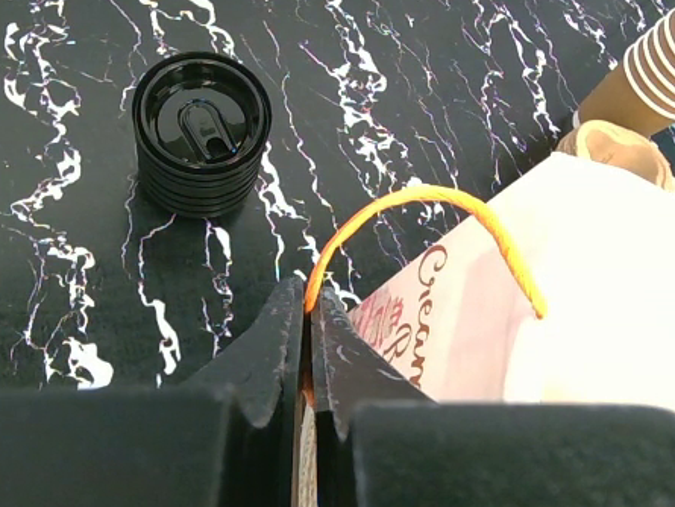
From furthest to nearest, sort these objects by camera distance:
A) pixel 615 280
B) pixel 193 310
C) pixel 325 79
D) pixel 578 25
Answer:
pixel 578 25, pixel 325 79, pixel 193 310, pixel 615 280

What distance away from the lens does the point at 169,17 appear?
0.504m

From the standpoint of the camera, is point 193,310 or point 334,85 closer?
point 193,310

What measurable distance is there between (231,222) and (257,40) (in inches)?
7.28

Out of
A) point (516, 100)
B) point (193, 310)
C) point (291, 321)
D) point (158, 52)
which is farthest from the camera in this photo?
point (516, 100)

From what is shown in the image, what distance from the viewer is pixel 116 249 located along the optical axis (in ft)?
1.369

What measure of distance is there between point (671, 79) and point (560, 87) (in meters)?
0.143

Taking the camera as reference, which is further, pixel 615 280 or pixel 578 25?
pixel 578 25

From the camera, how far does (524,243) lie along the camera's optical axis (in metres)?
0.205

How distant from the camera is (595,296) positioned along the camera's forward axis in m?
0.201

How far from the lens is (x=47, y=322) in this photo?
385 millimetres

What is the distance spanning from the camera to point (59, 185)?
0.419 meters

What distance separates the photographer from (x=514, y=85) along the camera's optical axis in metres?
0.621

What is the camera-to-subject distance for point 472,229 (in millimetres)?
224

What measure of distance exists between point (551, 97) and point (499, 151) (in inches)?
4.44

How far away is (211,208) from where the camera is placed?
0.429 m

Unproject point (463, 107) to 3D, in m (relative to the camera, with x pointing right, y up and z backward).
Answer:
(0.125, 0.145, -0.584)

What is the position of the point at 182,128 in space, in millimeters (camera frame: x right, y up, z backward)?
(-103, 84, -388)

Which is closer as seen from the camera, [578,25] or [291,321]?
[291,321]

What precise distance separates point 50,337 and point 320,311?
0.317 metres

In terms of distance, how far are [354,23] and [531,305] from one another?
18.26 inches

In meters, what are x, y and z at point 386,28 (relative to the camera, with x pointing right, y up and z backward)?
(0.049, 0.228, -0.589)

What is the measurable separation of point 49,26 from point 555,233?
441 mm
